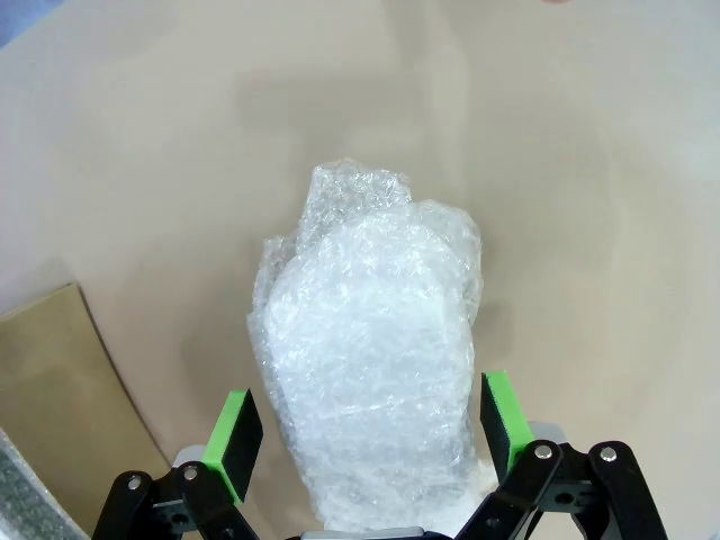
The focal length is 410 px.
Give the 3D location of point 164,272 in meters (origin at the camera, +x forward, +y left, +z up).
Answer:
(0.169, 0.089, 0.002)

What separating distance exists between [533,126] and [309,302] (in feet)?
0.429

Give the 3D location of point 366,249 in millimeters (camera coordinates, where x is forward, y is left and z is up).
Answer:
(97, -1, 7)

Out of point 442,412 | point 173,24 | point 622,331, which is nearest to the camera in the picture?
point 442,412

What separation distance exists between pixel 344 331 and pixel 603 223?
14.8cm

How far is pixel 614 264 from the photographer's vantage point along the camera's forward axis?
17.9 centimetres

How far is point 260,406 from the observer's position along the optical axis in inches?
7.40

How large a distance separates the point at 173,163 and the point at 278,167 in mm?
47

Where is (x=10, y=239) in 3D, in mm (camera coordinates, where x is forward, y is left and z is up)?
(159, 189, 20)

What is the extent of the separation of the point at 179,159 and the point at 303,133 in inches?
2.15

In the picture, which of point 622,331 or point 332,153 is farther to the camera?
point 622,331

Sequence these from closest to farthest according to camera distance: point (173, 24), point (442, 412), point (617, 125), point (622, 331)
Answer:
point (442, 412) < point (173, 24) < point (617, 125) < point (622, 331)

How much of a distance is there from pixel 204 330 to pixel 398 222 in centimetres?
11.8

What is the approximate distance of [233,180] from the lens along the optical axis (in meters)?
0.161

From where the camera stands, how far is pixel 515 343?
186 mm

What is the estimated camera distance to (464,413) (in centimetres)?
10.5

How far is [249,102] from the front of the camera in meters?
0.154

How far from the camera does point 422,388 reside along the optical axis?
0.330 ft

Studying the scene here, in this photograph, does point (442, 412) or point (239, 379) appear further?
point (239, 379)

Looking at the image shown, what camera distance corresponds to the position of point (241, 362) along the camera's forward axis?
0.181 meters

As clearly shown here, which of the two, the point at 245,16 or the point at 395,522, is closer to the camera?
the point at 395,522

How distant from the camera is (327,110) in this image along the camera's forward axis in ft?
0.514

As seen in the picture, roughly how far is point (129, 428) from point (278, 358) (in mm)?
131
